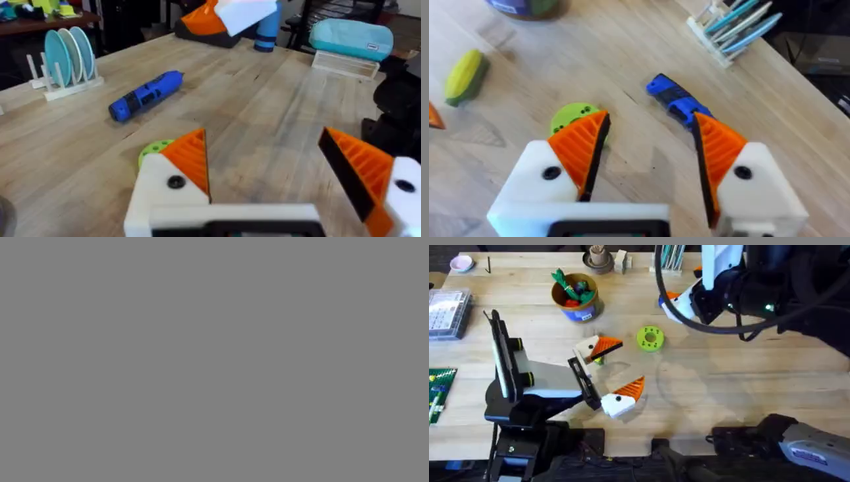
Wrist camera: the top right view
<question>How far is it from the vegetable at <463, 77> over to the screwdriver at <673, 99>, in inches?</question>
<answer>12.4</answer>
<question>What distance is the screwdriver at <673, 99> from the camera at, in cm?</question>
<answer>40.9</answer>
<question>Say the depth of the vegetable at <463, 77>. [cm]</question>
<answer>34.0</answer>
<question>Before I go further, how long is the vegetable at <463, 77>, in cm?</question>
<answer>8.8</answer>
